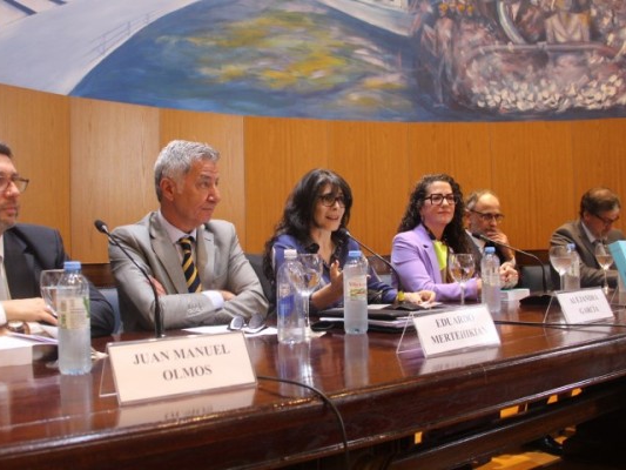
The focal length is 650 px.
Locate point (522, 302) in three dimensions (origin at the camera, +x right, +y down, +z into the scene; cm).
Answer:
(76, 25, 240)

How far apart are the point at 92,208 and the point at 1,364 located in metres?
3.39

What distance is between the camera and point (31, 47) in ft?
14.5

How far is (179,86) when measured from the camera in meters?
5.17

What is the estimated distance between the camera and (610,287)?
3.29m

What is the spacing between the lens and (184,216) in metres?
2.21

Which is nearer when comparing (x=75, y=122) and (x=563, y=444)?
(x=563, y=444)

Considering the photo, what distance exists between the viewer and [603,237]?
13.8 feet

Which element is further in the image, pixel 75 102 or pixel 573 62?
pixel 573 62

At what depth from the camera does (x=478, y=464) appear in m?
2.34

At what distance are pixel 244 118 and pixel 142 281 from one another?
11.2 feet

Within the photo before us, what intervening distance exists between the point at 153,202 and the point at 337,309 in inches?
125

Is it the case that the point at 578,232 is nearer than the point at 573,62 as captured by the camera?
Yes

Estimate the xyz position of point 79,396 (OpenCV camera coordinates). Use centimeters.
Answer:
(-33, 23, 89)

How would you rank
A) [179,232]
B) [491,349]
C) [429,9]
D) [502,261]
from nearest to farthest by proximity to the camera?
[491,349] < [179,232] < [502,261] < [429,9]

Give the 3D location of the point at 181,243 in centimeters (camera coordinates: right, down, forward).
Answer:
(-46, 3, 224)

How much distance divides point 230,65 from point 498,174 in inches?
104

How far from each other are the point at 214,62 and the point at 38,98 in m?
1.64

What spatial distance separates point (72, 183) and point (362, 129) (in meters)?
2.56

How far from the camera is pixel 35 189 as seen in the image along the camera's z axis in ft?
13.5

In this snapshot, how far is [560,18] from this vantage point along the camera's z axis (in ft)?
20.5

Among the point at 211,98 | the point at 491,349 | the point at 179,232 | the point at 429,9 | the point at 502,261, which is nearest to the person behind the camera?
the point at 491,349

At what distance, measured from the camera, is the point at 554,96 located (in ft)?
20.6
